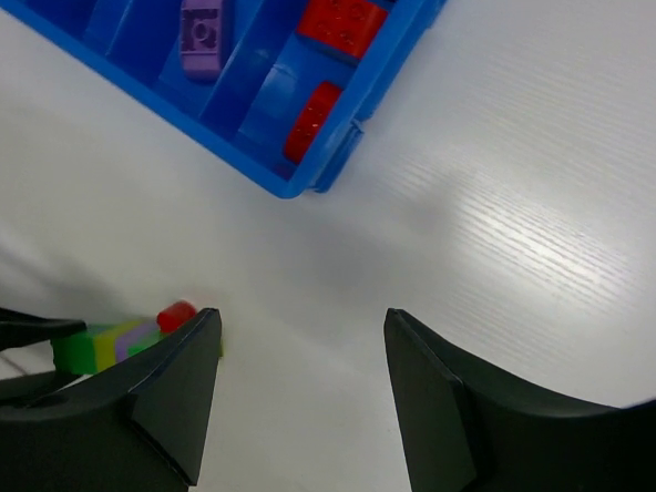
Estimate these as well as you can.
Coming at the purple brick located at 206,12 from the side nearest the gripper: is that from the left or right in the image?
right
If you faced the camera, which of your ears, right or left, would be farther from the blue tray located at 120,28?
left
